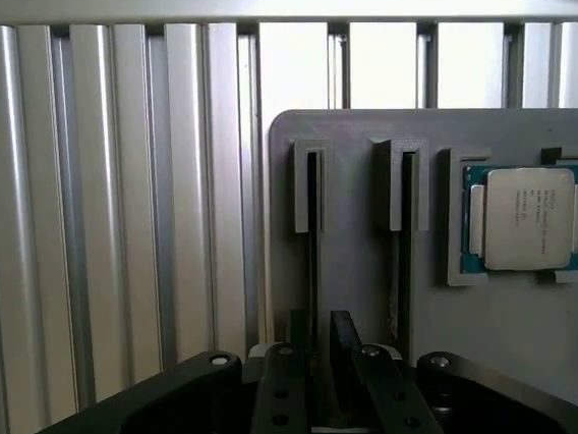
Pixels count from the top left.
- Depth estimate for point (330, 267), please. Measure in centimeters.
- 17.7cm
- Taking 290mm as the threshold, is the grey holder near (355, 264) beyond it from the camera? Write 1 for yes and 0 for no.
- 0
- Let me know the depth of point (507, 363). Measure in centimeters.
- 18.5cm
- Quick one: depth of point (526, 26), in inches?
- 7.1in
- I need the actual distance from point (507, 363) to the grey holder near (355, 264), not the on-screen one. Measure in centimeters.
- 8.6cm
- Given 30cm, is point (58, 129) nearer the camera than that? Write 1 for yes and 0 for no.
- 1
